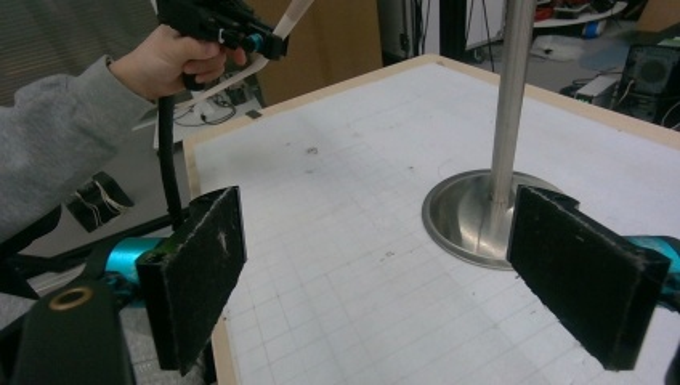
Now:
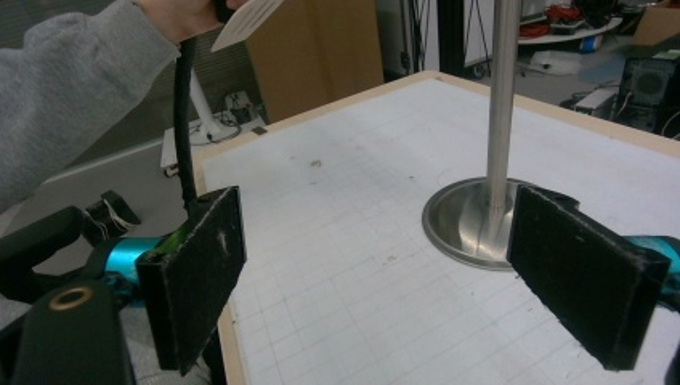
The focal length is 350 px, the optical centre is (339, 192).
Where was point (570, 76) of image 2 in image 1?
[571, 62]
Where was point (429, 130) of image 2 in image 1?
[429, 118]
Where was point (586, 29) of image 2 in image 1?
[590, 13]
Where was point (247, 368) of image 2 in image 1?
[239, 368]
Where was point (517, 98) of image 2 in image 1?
[521, 86]
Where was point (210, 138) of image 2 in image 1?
[204, 119]
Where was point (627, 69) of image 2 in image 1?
[631, 56]
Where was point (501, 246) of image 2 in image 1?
[502, 244]
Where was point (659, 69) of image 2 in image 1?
[664, 57]
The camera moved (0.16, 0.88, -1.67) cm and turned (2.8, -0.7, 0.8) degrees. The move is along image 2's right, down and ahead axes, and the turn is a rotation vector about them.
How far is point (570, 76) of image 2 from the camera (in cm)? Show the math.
Same point in image 1: (571, 62)
Lens distortion: small
Without the rotation = (571, 62) rotated by (-2.8, 0.7, -0.8) degrees = (571, 77)
Disparity in x = 571 - 570 = 1 px, too small to triangulate
Estimated depth ≈ 248.1 cm
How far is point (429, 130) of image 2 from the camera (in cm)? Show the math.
Same point in image 1: (429, 118)
Lens distortion: small
Without the rotation = (429, 118) rotated by (-2.8, 0.7, -0.8) degrees = (432, 134)
Disparity in y = 134 - 130 = 4 px, too small to triangulate
Estimated depth ≈ 55.8 cm
